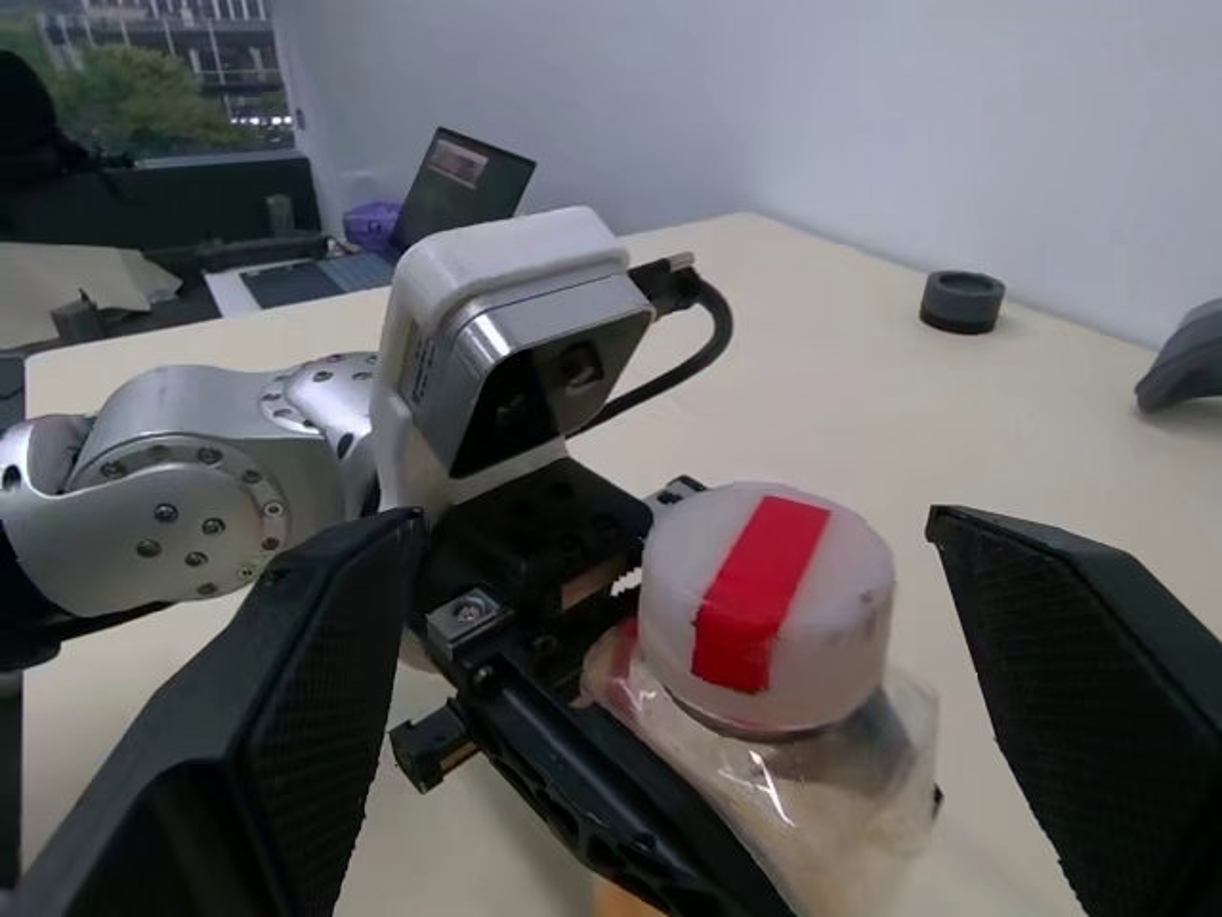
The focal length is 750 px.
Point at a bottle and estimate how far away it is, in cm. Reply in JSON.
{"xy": [749, 673], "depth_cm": 10.4}
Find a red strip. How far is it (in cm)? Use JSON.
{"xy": [745, 606], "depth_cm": 10.3}
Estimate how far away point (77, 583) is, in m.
0.198
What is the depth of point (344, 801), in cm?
7.4
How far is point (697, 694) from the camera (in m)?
0.111
